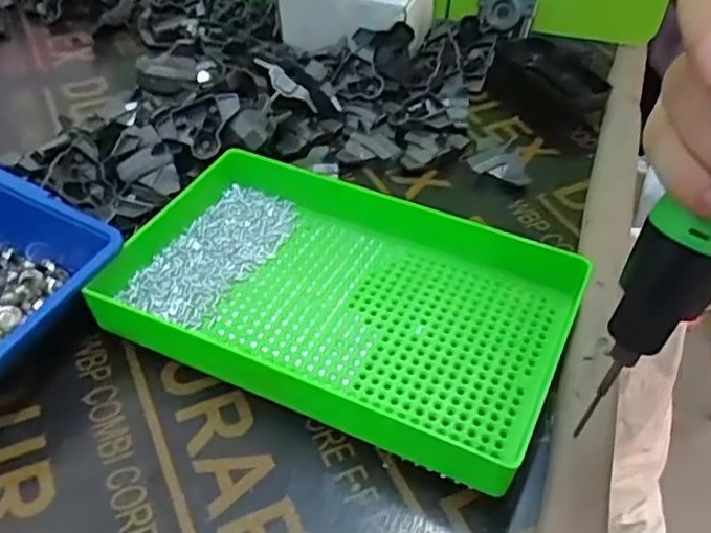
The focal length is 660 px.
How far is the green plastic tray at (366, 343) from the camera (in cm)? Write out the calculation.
Edges: (128, 241), (540, 418)
Real size ≈ 25.5 cm
Size in the image = √((540 − 128)² + (418 − 241)²) = 448 px
Distance from the camera = focal length × real size ÷ size in the image = 660 × 25.5 ÷ 448 = 37.6 cm
